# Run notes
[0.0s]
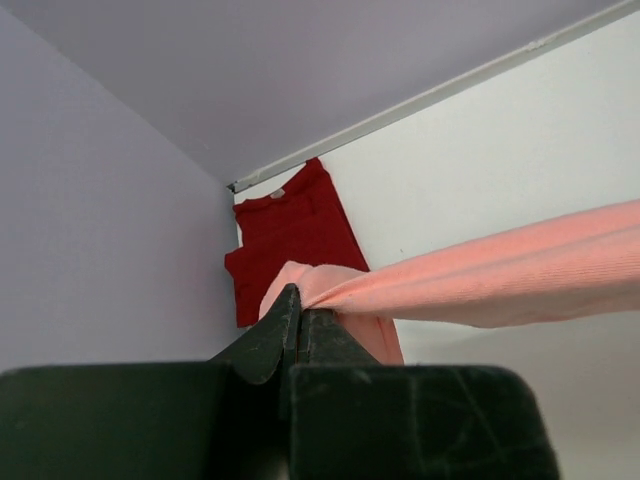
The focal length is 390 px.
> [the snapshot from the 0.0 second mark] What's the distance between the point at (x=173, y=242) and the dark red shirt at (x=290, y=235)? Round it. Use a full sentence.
The Euclidean distance from the point at (x=173, y=242) to the dark red shirt at (x=290, y=235) measures 18 centimetres.
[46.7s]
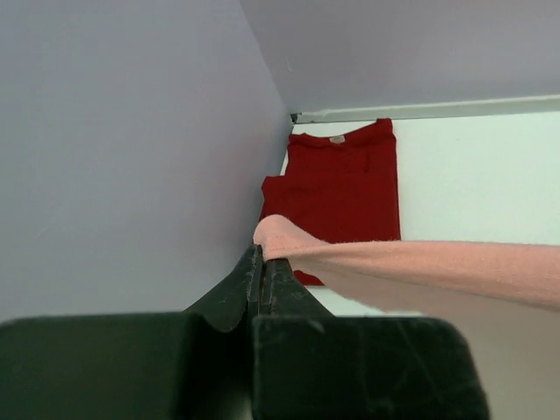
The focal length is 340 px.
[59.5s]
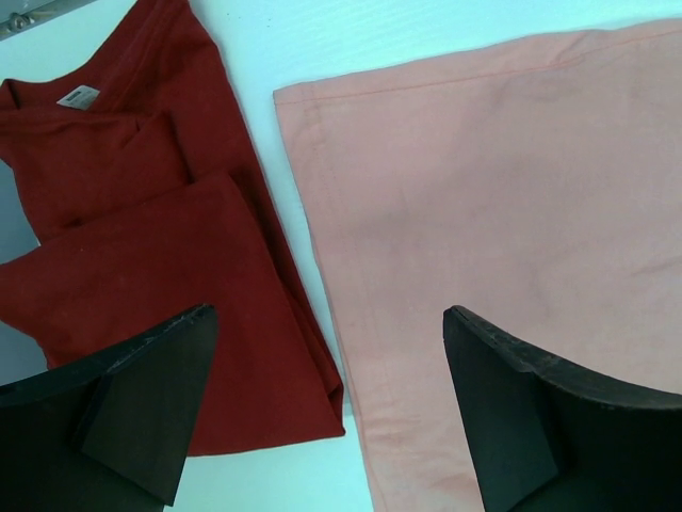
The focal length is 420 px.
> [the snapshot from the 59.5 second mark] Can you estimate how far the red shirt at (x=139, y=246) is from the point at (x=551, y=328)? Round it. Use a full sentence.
The actual distance between the point at (x=551, y=328) and the red shirt at (x=139, y=246) is close to 26 centimetres.
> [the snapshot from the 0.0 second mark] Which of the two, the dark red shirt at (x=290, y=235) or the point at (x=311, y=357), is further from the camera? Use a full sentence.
Of the two, the dark red shirt at (x=290, y=235) and the point at (x=311, y=357), the farther is the dark red shirt at (x=290, y=235).
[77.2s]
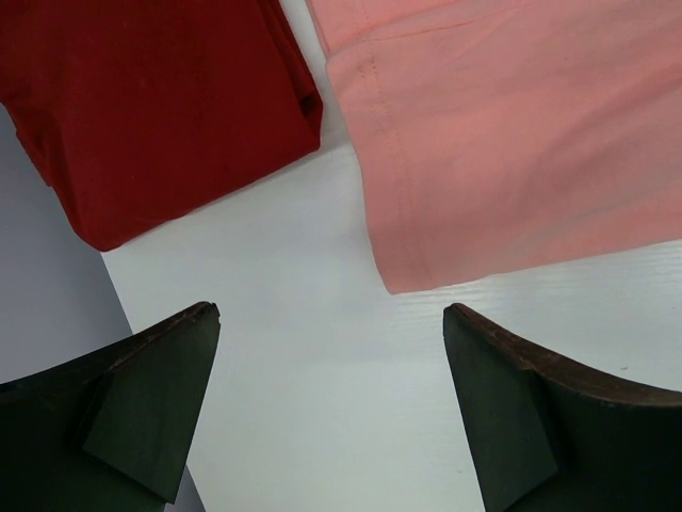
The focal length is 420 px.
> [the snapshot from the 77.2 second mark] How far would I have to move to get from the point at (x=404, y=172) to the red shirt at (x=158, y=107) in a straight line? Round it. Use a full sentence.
The vector from the point at (x=404, y=172) to the red shirt at (x=158, y=107) has a length of 15 centimetres.
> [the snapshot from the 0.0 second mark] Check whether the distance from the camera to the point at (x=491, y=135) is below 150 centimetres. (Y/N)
Y
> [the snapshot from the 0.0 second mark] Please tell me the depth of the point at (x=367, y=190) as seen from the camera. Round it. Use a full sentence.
The point at (x=367, y=190) has a depth from the camera of 66 centimetres.
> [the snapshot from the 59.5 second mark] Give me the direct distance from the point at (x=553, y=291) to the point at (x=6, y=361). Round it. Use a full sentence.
The real-world distance between the point at (x=553, y=291) and the point at (x=6, y=361) is approximately 39 centimetres.
